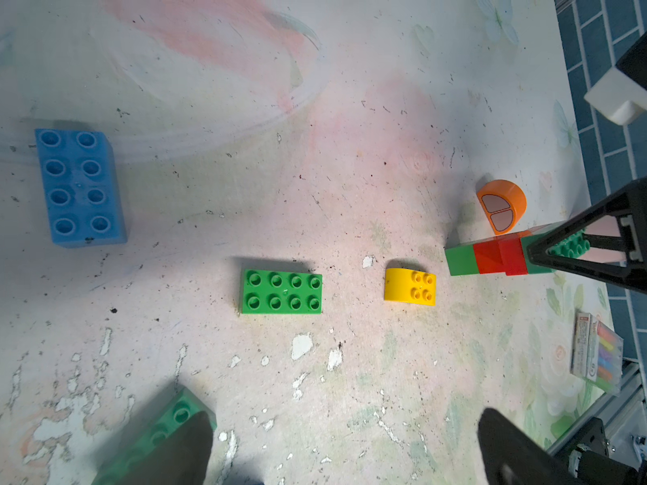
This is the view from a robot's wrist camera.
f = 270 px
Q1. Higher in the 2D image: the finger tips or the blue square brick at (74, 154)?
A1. the blue square brick at (74, 154)

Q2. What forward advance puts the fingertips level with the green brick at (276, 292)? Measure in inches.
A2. 4.6

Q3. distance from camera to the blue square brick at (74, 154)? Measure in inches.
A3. 6.4

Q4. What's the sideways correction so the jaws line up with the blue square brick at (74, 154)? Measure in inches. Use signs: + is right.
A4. -6.3

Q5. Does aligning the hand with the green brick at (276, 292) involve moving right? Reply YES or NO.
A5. NO

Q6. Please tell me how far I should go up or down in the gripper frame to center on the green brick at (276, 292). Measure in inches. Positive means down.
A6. 1.1

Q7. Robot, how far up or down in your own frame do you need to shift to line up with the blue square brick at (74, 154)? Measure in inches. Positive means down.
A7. -2.7

